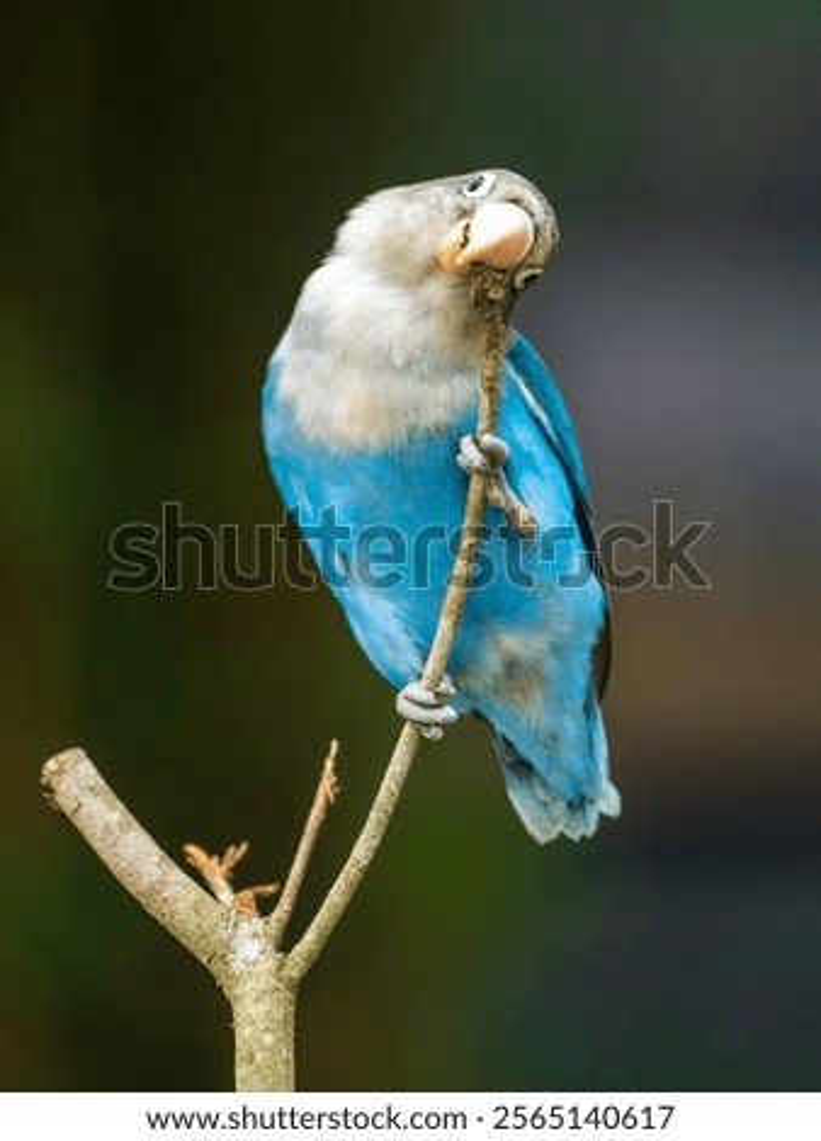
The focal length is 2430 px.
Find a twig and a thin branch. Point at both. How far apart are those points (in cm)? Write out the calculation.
Twig: at (234, 911), depth ≈ 48.8 cm
Thin branch: at (438, 646), depth ≈ 48.9 cm
Difference across the image ≈ 6.7 cm
Depth difference = 48.9 - 48.8 = 0.1 cm
Total distance = sqrt(difference across the image^2 + depth difference^2) = sqrt(6.7^2 + 0.1^2) = 6.7 cm
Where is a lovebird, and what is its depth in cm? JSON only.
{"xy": [419, 467], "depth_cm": 52.5}
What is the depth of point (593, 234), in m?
0.582
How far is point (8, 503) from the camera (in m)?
0.594
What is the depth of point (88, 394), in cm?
59.5
